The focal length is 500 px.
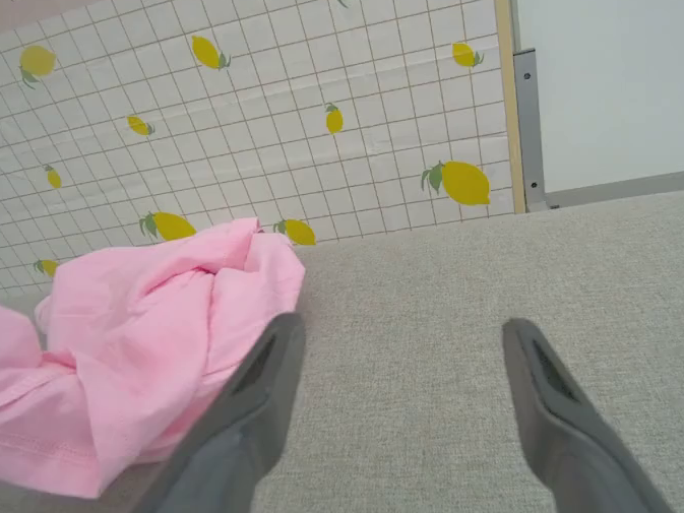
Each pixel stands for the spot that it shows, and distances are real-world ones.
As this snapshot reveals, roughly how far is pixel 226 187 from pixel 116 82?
247 millimetres

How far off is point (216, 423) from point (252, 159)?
0.885 m

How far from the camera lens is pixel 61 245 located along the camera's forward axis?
111.5 cm

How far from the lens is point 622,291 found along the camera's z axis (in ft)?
0.886

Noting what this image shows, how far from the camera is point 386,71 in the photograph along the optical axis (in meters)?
0.806

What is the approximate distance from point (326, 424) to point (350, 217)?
0.724 m

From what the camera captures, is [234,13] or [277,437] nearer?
[277,437]

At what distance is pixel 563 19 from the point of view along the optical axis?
0.876 metres

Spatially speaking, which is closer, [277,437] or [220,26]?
[277,437]

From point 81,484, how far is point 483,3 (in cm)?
76.4

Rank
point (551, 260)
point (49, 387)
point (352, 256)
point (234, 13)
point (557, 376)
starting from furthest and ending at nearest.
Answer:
point (234, 13)
point (352, 256)
point (551, 260)
point (49, 387)
point (557, 376)

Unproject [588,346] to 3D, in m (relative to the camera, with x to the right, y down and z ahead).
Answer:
(0.123, 0.045, 0.239)

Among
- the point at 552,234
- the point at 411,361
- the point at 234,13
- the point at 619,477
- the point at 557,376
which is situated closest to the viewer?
the point at 619,477

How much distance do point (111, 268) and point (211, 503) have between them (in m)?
0.330

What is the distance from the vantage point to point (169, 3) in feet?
2.705

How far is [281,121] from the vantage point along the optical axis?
2.893ft

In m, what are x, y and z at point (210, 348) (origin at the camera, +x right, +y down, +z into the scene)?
(-0.063, 0.045, 0.248)

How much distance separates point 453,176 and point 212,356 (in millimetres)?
697

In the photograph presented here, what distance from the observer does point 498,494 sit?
186 mm

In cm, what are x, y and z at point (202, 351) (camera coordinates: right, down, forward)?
(-6.5, 4.5, 24.3)

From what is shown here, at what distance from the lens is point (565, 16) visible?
874mm

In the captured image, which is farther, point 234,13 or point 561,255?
point 234,13

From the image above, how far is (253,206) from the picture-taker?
3.122 feet
